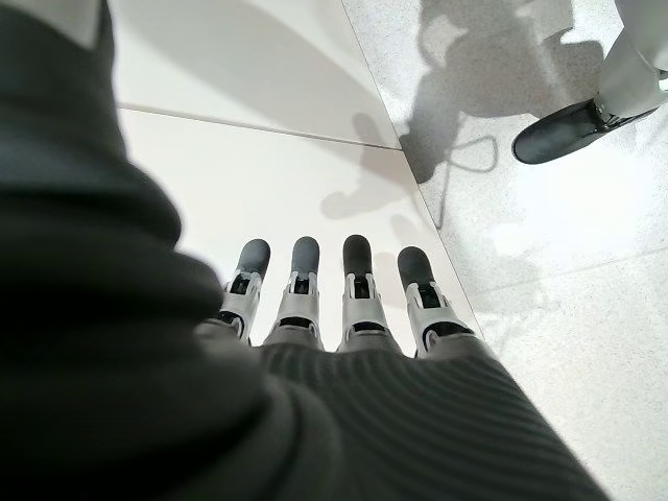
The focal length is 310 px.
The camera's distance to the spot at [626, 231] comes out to 43.7 cm.
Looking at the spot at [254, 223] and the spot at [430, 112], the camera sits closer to the spot at [254, 223].
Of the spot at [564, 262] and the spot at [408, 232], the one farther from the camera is the spot at [564, 262].
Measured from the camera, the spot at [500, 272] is 53.3 cm away.
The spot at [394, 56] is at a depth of 54.9 cm.
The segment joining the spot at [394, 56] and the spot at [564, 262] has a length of 44.5 cm.
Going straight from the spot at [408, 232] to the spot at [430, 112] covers 26.6 cm.
